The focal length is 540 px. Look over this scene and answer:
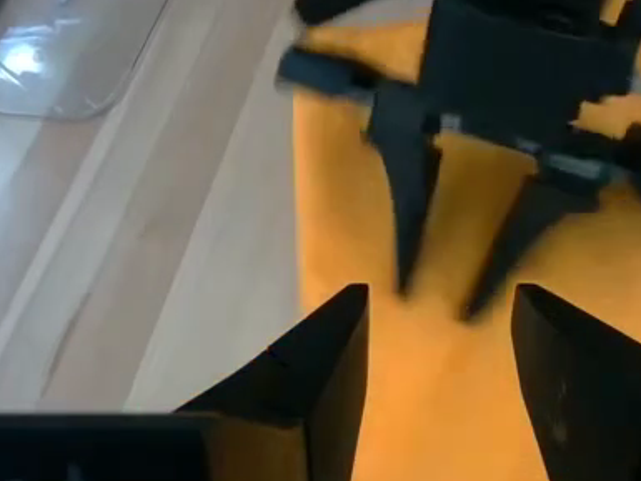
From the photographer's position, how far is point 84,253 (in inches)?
12.80

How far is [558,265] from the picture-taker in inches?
9.38

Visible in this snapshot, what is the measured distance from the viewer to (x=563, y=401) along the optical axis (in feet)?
0.252

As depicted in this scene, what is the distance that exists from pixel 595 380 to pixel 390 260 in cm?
19.9

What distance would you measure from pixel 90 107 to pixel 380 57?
19.6 cm

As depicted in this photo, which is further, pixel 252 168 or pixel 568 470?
pixel 252 168

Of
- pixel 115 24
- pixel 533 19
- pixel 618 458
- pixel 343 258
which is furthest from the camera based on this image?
pixel 115 24

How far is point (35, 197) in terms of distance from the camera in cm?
35.5

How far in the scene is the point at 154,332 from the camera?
0.954ft

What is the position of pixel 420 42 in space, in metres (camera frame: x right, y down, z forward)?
(0.060, -0.119, 0.316)

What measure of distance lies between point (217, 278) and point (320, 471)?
22.7cm

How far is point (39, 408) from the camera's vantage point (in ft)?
0.959

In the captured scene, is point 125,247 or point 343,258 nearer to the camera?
point 343,258

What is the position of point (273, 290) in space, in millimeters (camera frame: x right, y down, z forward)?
(-22, 25, 279)

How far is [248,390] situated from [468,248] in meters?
0.205

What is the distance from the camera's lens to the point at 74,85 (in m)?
0.388

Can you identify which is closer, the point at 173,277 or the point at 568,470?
the point at 568,470

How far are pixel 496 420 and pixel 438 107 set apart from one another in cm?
13.2

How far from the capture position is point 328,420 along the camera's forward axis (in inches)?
2.89

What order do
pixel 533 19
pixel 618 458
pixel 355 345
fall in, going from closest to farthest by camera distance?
pixel 618 458, pixel 355 345, pixel 533 19

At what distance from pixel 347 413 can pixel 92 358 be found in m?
0.243

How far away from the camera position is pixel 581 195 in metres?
0.221

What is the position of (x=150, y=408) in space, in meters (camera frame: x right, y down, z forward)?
(-0.080, 0.081, 0.274)
